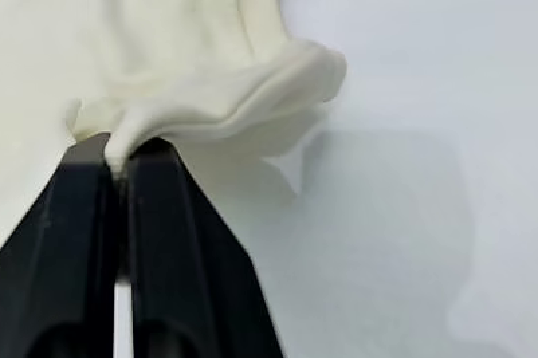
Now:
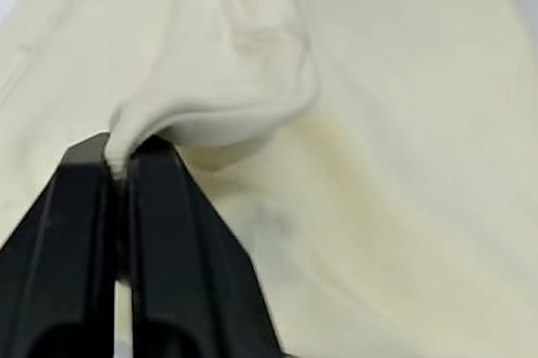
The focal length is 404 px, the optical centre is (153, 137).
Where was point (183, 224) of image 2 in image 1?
on the gripper
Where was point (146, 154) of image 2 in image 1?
on the gripper
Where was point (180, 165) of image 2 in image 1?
on the gripper
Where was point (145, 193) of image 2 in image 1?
on the gripper
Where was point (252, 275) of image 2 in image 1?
on the gripper
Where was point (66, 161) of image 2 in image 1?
on the gripper
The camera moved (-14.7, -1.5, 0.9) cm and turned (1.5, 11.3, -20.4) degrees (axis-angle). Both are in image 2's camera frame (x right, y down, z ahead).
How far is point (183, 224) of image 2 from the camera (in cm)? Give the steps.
Match in image 1: it moves with the camera, so can't triangulate
Depth by eye ≈ 6.2 cm
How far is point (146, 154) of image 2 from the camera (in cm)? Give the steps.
Match in image 1: it moves with the camera, so can't triangulate
Depth by eye ≈ 7.5 cm
